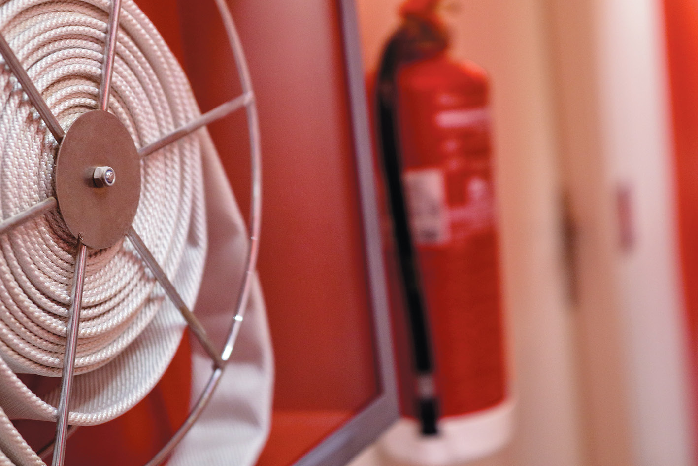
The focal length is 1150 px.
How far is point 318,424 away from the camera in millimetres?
1175

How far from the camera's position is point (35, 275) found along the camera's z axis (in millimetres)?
842

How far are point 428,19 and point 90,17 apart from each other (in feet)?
2.51

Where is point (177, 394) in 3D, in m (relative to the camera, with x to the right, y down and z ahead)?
(-0.15, 0.14, 1.04)

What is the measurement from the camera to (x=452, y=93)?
5.10 feet

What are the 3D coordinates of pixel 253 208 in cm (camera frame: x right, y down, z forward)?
(-9, -2, 107)

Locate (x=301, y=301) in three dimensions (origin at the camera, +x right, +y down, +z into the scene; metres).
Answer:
(-0.05, 0.07, 1.21)

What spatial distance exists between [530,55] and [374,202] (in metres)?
1.27

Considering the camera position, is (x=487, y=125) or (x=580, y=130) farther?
(x=580, y=130)

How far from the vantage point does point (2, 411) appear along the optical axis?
31.2 inches

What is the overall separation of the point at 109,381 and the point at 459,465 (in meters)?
1.11

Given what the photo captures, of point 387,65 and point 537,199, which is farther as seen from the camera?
point 537,199

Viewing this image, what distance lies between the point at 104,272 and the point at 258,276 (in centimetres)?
26

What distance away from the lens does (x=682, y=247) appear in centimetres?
341

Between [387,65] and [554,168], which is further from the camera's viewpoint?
[554,168]

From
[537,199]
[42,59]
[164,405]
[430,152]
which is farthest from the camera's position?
[537,199]

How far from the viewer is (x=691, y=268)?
3.52 m

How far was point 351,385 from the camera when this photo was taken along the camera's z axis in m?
1.25

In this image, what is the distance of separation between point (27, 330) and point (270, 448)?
34 cm

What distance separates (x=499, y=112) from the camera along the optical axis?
87.6 inches

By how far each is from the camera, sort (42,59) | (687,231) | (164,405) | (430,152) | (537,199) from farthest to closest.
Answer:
(687,231)
(537,199)
(430,152)
(164,405)
(42,59)

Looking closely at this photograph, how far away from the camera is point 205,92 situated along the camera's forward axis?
1096mm

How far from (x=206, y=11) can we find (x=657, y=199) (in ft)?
7.26
